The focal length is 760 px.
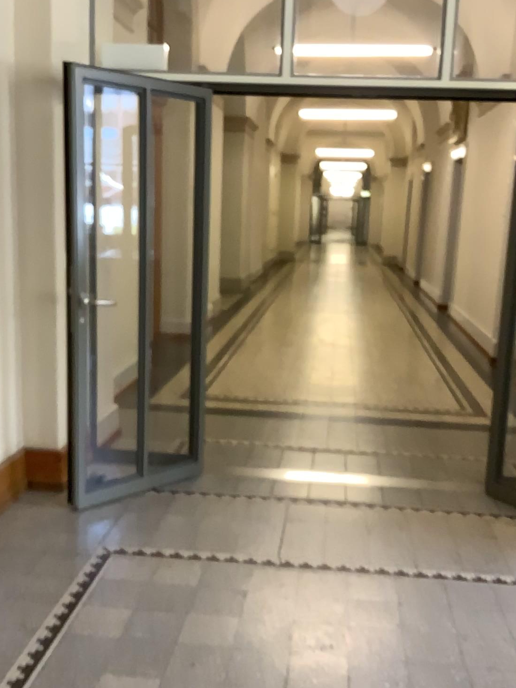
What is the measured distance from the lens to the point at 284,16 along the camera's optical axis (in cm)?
401

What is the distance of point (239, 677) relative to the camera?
249 cm

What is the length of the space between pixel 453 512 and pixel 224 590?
143cm

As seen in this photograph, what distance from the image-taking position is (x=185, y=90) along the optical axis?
393 cm

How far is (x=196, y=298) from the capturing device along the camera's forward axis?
14.1 ft

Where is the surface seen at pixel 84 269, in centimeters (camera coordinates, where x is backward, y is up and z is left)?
(-351, 34, 80)

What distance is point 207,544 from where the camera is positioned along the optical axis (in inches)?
136

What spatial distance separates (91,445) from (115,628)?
138 cm

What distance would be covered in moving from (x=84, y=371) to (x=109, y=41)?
206 cm

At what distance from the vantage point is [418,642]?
107 inches

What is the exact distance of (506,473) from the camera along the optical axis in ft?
14.1

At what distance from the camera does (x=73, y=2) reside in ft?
12.4

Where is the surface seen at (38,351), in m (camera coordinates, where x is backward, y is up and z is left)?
(-3.94, -0.03, 1.13)

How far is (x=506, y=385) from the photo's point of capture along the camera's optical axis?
409cm

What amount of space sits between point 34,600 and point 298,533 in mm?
1230

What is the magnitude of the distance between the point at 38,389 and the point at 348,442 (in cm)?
202

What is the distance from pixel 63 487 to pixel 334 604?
162 cm

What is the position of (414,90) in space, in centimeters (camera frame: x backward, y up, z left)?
(-396, 133, -82)
